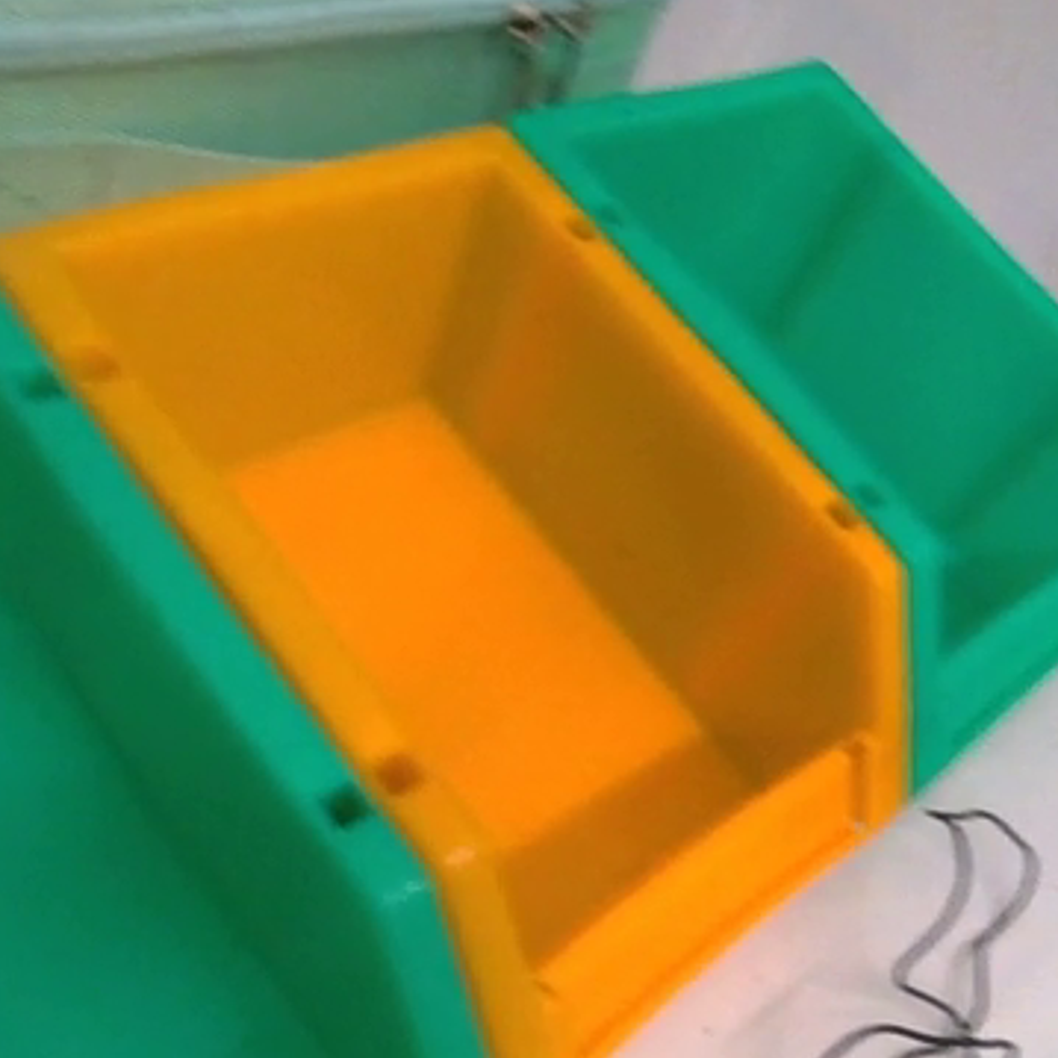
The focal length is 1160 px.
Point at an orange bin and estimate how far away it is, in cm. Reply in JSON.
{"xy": [590, 623], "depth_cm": 30.0}
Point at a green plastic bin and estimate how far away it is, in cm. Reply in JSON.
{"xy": [853, 293], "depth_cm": 34.8}
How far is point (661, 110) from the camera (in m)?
0.29
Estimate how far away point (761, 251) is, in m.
0.35
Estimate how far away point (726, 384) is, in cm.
25.1
